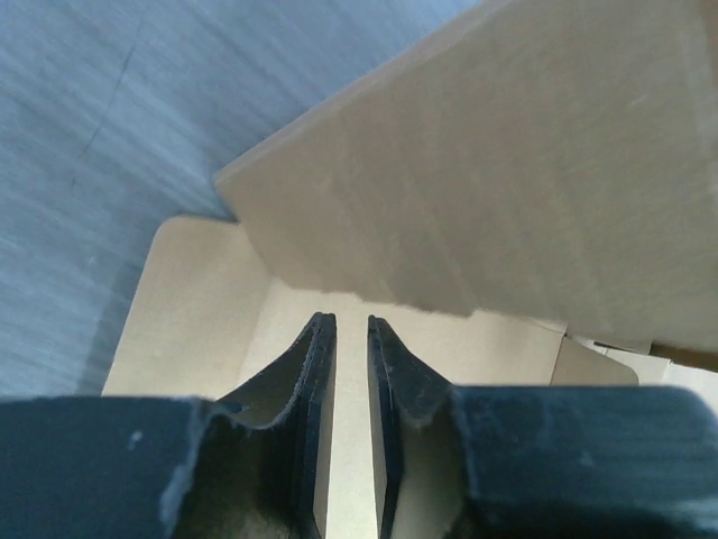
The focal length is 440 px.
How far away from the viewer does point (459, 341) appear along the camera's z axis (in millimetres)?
286

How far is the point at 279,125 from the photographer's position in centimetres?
21.0

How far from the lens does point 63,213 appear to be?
167 mm

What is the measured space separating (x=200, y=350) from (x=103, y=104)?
0.11 metres

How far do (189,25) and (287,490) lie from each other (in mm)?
194

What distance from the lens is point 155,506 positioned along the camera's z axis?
0.095ft

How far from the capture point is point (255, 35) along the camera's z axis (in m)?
0.20

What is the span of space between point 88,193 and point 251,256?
7.1cm

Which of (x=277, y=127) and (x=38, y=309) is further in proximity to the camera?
(x=277, y=127)

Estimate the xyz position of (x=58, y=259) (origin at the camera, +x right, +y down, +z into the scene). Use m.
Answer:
(-0.116, -0.005, 0.168)

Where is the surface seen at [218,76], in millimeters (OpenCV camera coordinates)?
(-63, -86, 193)

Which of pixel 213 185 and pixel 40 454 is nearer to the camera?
pixel 40 454

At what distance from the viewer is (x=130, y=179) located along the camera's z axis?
0.18 meters

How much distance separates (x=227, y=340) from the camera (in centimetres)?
20.5

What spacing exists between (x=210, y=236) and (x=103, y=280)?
46 millimetres

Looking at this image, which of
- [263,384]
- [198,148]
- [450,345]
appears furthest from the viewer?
[450,345]

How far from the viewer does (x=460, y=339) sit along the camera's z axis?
0.942 ft
